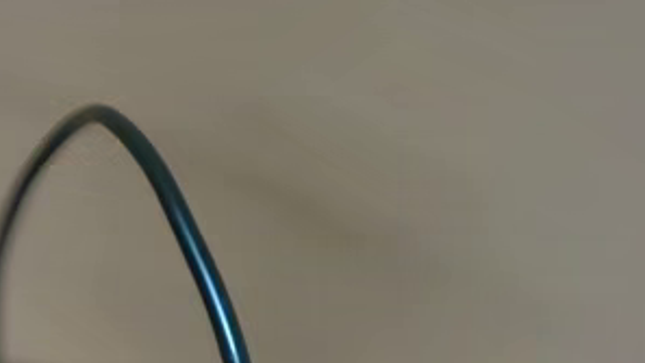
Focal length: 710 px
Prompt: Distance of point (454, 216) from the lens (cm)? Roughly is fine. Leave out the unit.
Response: 30

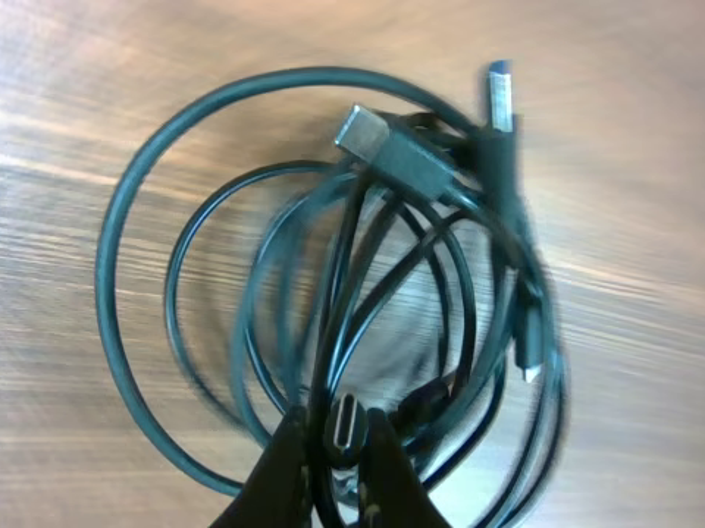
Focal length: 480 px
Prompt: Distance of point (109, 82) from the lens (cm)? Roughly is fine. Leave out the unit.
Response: 13

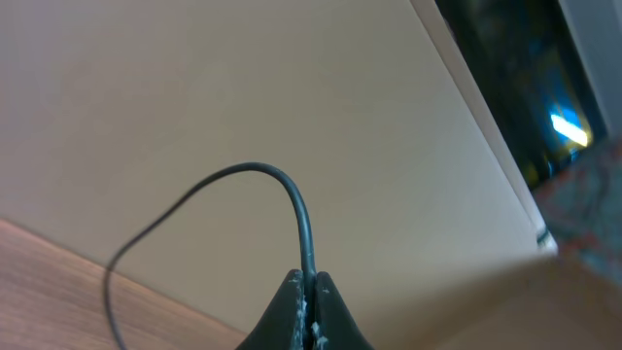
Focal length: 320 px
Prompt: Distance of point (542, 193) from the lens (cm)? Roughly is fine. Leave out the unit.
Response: 242

